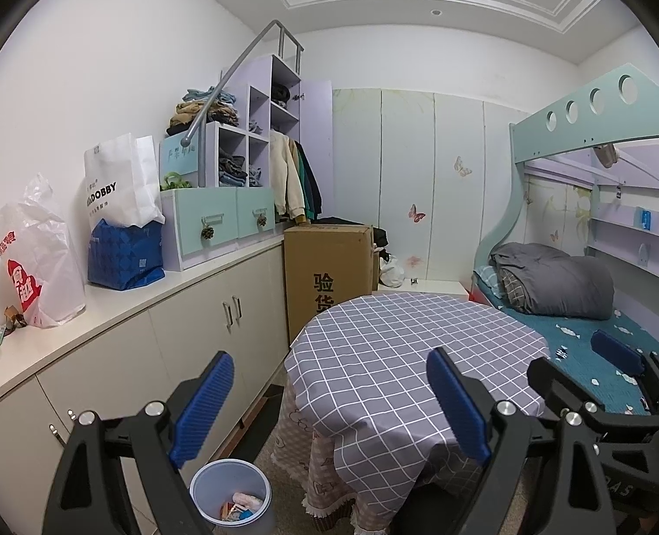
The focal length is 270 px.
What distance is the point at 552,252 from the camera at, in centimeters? 148 cm
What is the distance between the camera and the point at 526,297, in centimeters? 120 cm
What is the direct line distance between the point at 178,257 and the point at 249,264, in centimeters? 34 cm
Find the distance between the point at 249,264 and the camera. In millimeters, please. 1138 mm
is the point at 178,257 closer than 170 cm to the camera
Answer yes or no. yes
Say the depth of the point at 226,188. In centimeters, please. 107 cm
